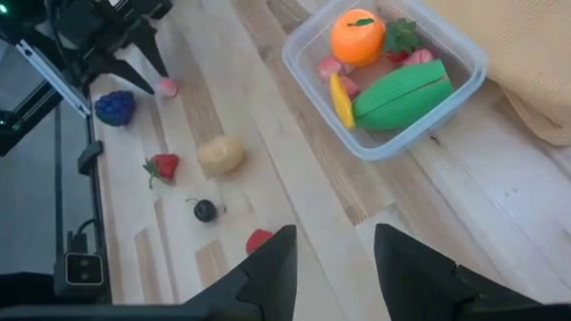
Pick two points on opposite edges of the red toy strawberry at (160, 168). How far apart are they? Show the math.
Physical size ≈ 3.8 cm
Endpoints: (149, 173), (178, 162)
Size in pixels = √((178 − 149)² + (173 − 162)²) = 31 px
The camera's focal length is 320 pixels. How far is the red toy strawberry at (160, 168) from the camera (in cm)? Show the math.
Depth = focal length × physical size / size in pixels = 320 × 3.8 / 31 = 39.2 cm
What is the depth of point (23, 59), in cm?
318.1
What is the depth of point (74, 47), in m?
0.448
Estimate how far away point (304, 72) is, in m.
0.326
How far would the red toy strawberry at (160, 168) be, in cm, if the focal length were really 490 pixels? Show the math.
Depth = focal length × physical size / size in pixels = 490 × 3.8 / 31 = 60.1 cm
